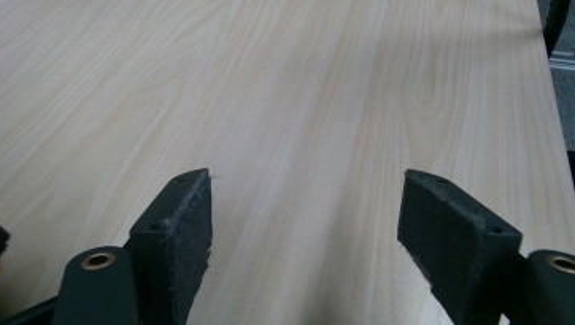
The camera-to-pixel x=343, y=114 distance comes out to 20.9 cm.
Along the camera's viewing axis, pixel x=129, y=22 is 28.8 cm out.
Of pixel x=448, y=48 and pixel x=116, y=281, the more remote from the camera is pixel x=448, y=48.
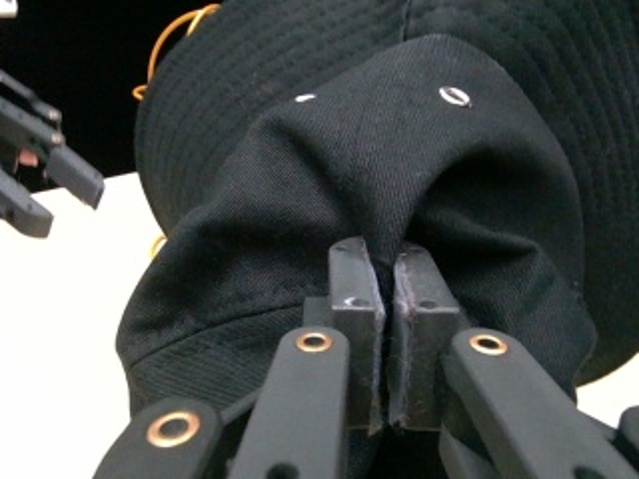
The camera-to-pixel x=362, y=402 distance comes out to 8.0 cm.
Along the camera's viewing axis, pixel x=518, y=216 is 10.5 cm out.
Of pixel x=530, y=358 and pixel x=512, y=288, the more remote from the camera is pixel x=512, y=288.
